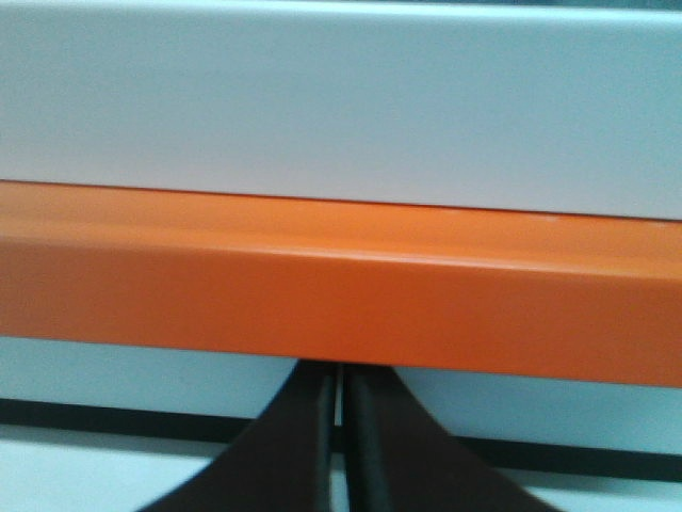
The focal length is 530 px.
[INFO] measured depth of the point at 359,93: 0.090 m
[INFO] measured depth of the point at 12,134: 0.101 m
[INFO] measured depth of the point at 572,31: 0.082 m
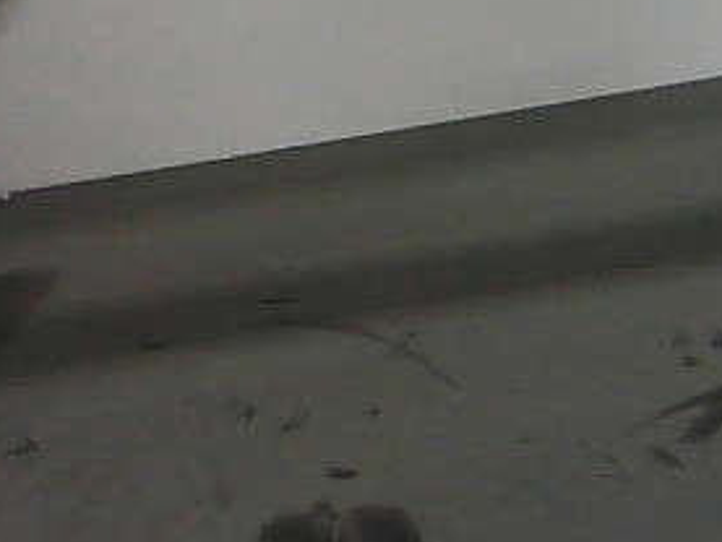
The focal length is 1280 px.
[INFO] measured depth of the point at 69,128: 1.039 m
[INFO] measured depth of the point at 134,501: 0.510 m
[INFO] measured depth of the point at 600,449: 0.500 m
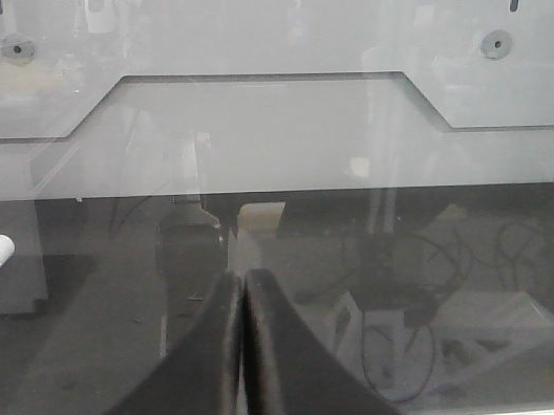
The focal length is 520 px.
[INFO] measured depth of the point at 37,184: 0.944 m
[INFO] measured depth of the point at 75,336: 0.582 m
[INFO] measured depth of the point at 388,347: 0.586 m
